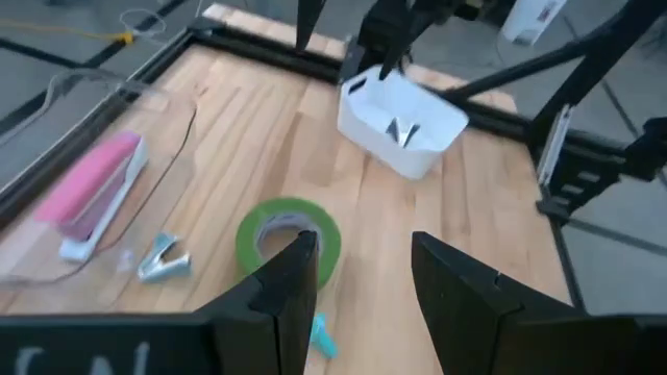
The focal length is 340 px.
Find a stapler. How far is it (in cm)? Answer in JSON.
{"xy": [79, 206], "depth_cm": 33.9}
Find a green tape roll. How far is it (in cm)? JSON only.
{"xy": [281, 213], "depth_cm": 41.6}
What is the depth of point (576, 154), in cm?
70.5
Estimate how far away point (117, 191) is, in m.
0.413
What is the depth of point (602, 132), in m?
2.605
